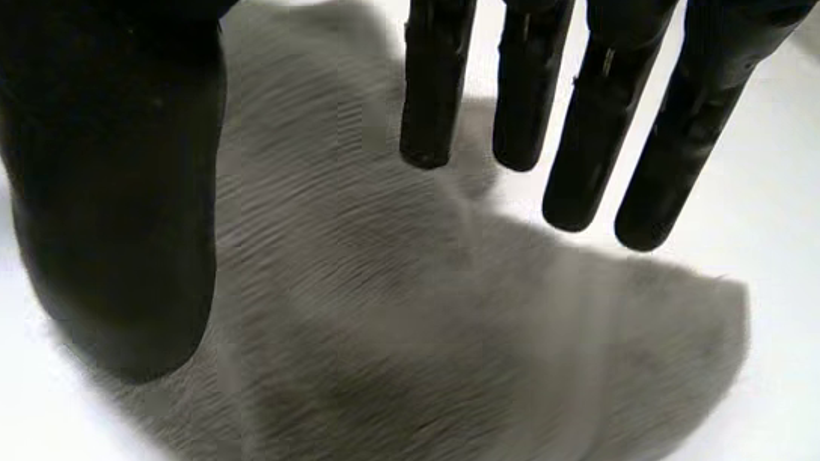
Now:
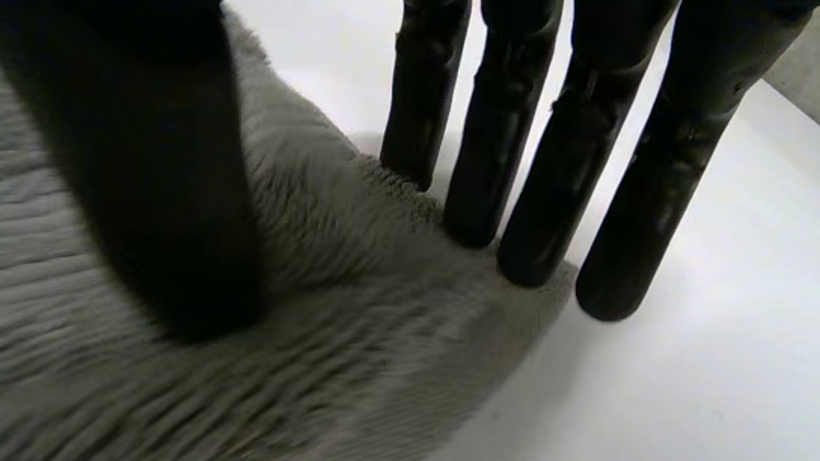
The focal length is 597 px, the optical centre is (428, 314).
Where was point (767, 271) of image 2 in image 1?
out of view
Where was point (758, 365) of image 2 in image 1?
out of view
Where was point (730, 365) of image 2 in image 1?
out of view
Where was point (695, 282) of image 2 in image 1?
out of view
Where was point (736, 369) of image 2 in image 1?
out of view
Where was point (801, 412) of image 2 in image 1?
out of view
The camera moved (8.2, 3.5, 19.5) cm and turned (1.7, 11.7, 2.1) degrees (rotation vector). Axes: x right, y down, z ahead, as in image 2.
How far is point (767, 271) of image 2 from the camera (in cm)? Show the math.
In image 1: out of view, so can't triangulate
Depth ≈ 25.9 cm
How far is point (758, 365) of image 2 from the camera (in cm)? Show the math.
In image 1: out of view, so can't triangulate
Depth ≈ 21.9 cm
